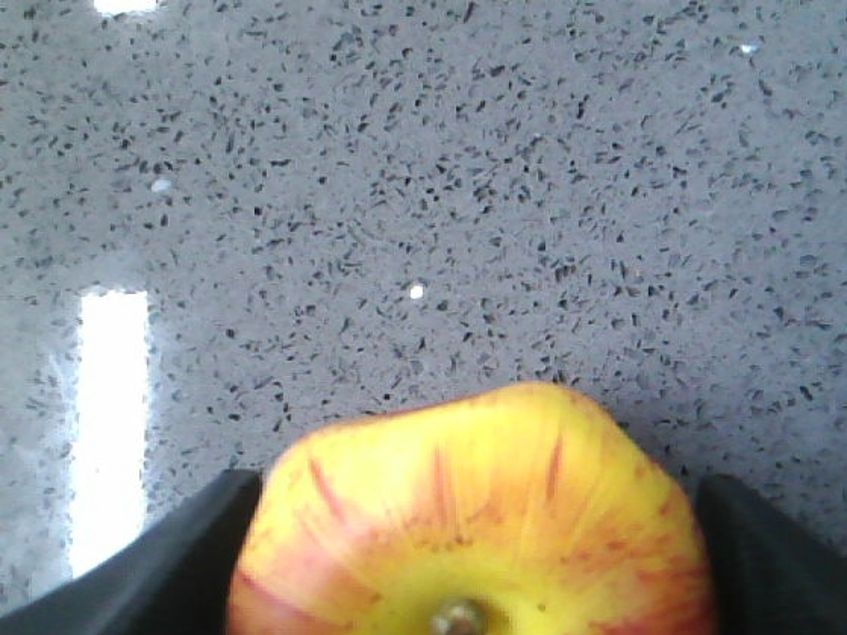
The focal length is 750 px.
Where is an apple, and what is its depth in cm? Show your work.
Pixel: (473, 561)
Endpoints: (240, 554), (705, 554)
Apparent size = 705 - 240 = 465 px
Actual size ≈ 5.9 cm
Depth = focal length × actual size / apparent size = 750 × 5.9 / 465 = 9.5 cm
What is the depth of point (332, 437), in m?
0.10
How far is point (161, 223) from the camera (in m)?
0.17
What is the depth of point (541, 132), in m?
0.17
